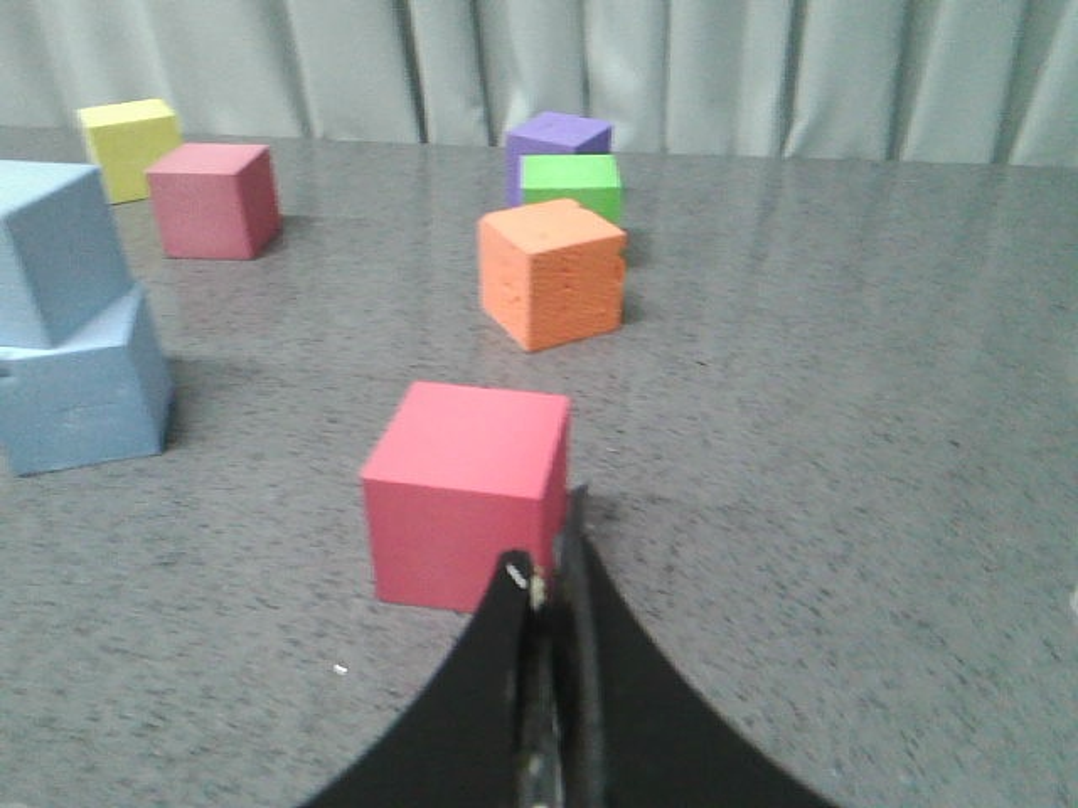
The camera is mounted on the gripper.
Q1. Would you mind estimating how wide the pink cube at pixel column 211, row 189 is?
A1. 0.081 metres

